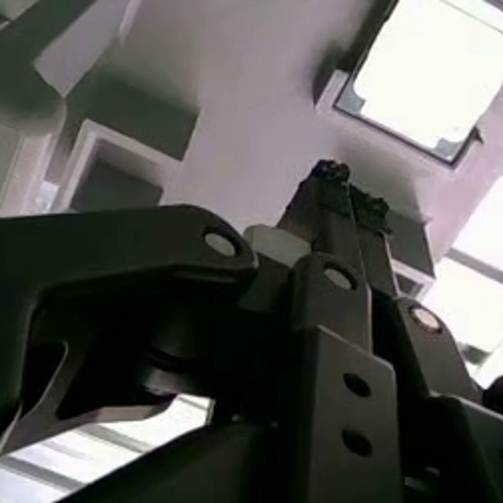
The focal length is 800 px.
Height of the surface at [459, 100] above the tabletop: 2 centimeters
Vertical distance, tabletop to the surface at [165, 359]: 18 centimeters
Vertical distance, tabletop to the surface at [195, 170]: 0 centimeters
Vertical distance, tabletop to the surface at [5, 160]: 14 centimeters
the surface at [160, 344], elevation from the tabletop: 18 centimeters
